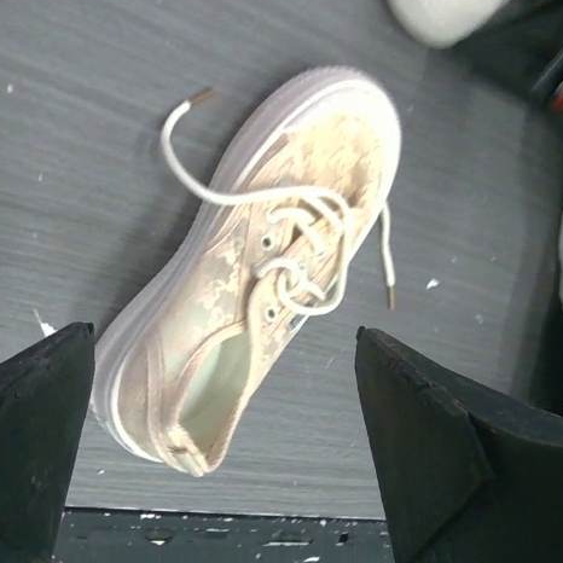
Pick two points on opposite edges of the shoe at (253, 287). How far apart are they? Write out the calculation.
Actual size ≈ 22.5 cm
Edge pixels: (197, 475), (320, 69)
Size in pixels = √((320 − 197)² + (475 − 69)²) = 424 px
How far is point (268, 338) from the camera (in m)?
0.267
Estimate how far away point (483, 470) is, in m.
0.074
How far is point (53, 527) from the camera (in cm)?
11.7
